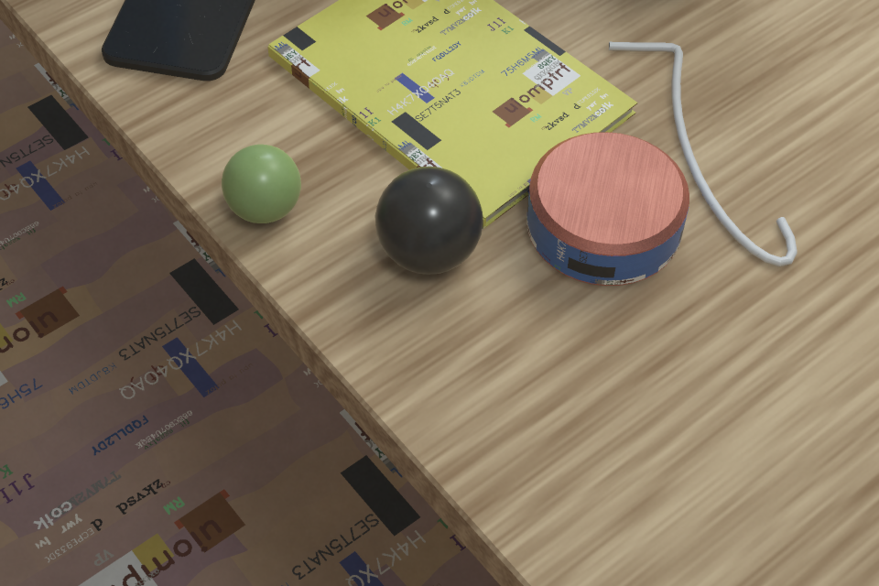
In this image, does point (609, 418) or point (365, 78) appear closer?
point (609, 418)

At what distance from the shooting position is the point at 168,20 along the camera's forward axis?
85.6 cm

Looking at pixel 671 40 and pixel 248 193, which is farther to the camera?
pixel 671 40

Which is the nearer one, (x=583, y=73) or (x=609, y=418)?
(x=609, y=418)

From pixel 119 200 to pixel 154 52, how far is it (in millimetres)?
917

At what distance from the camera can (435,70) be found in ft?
2.73

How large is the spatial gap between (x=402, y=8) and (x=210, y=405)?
2.603 ft

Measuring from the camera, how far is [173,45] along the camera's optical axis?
2.767 ft

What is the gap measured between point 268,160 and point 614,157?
185 mm

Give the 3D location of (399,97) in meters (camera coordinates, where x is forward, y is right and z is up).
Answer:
(0.818, -0.023, 0.113)

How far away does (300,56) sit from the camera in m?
0.84

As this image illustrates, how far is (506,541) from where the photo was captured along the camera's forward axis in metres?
0.66

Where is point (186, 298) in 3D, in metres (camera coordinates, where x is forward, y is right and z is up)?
(1.644, -0.295, -0.007)

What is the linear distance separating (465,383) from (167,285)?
1.00 metres

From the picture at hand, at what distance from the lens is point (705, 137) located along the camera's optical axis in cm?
81.4

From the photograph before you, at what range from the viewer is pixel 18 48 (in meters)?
1.88

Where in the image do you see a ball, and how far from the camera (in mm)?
(428, 220), 712 mm

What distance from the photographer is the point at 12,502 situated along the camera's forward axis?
1.49 metres
